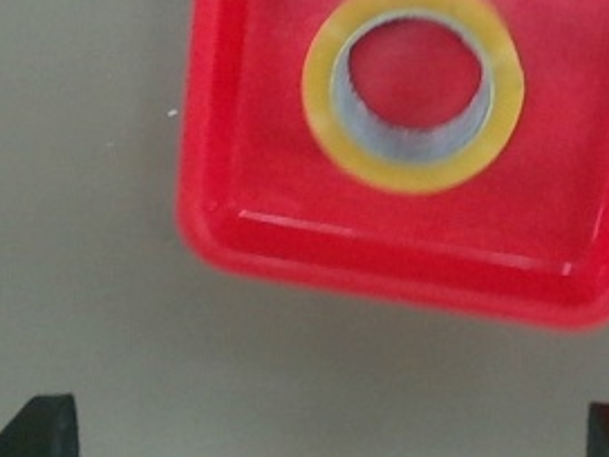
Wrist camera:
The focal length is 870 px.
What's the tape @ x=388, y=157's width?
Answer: It measures about 4.7 in.
